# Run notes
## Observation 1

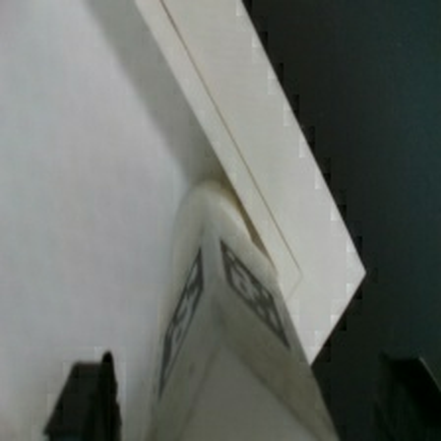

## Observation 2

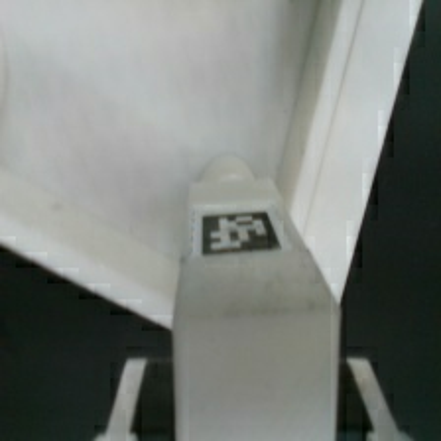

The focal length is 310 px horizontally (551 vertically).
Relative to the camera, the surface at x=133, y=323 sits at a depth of 0.153m.
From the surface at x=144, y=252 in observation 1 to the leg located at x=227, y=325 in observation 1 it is 0.095m.
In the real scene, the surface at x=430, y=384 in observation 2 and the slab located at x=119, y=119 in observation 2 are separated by 0.186m, point to point.
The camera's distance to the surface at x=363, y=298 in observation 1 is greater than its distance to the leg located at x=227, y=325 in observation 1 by 0.110m.
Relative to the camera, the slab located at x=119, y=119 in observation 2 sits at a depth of 0.136m.
